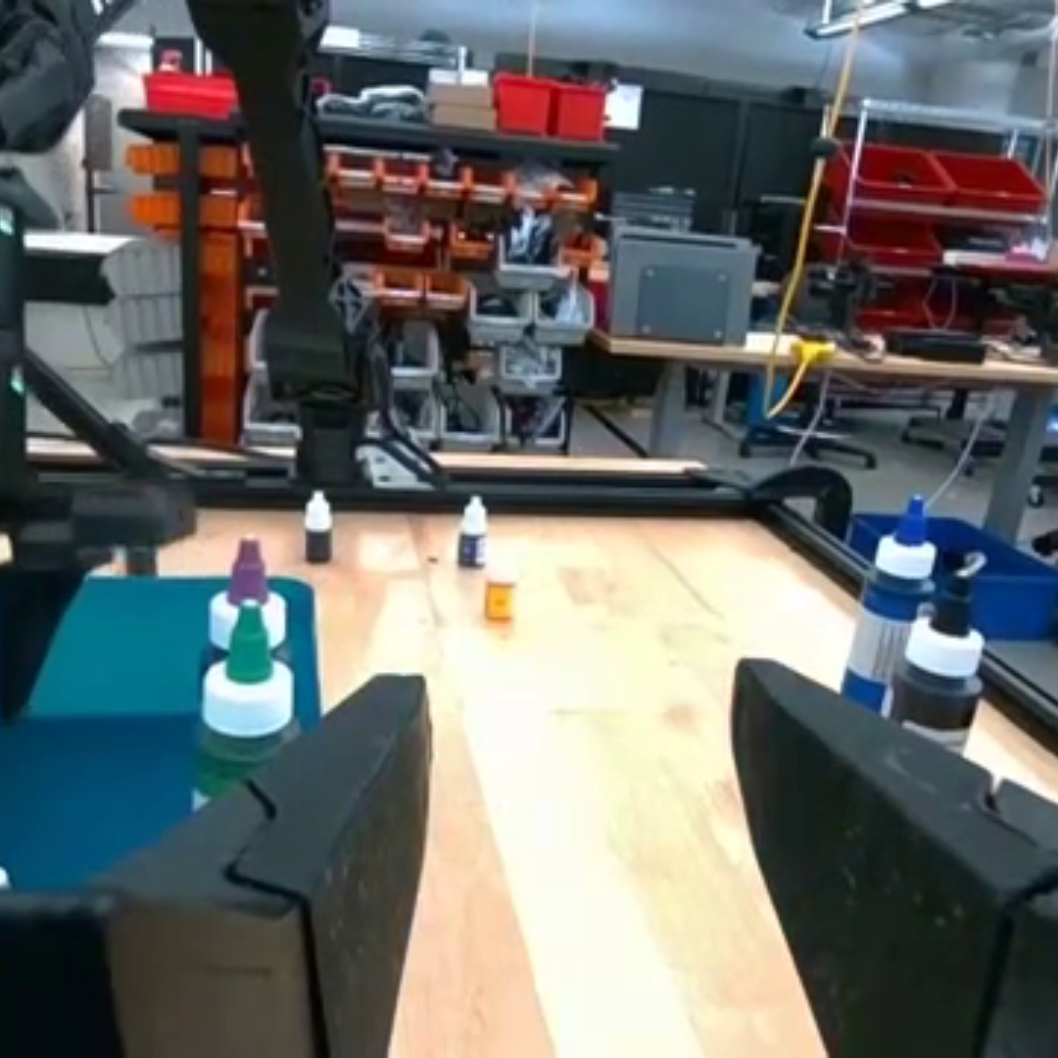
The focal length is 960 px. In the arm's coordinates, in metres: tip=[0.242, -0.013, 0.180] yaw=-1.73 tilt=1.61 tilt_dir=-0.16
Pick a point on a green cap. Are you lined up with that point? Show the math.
Green cap: pixel (248, 648)
Spot straight below the gripper: below the image
Offset right in the image ≈ -0.081 m
Offset up in the image ≈ 0.171 m
Image right, in the arm's axes = (cos(yaw), sin(yaw)) = (cos(-1.73), sin(-1.73)) = (-0.159, -0.987)
Image up, in the arm's axes = (-sin(yaw), cos(yaw)) = (0.987, -0.159)
Move = offset right × image right + offset up × image up = -0.081 × (-0.159, -0.987) + 0.171 × (0.987, -0.159) = (0.182, 0.053) m
Goal = tip + move = (0.242, -0.013) + (0.182, 0.053) = (0.424, 0.040) m
Length of the move = √(0.182² + 0.053²) = 0.190 m
Lined up (within 0.02 m)? 0.190 ≥ 0.02, so no
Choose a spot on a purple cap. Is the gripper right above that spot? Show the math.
Purple cap: pixel (248, 562)
Spot straight below the gripper: below the image
Offset right in the image ≈ -0.092 m
Offset up in the image ≈ 0.220 m
Image right, in the arm's axes = (cos(yaw), sin(yaw)) = (cos(-1.73), sin(-1.73)) = (-0.159, -0.987)
Image up, in the arm's axes = (-sin(yaw), cos(yaw)) = (0.987, -0.159)
Move = offset right × image right + offset up × image up = -0.092 × (-0.159, -0.987) + 0.220 × (0.987, -0.159) = (0.232, 0.056) m
Goal = tip + move = (0.242, -0.013) + (0.232, 0.056) = (0.474, 0.043) m
Length of the move = √(0.232² + 0.056²) = 0.239 m
Lined up (within 0.02 m)? 0.239 ≥ 0.02, so no
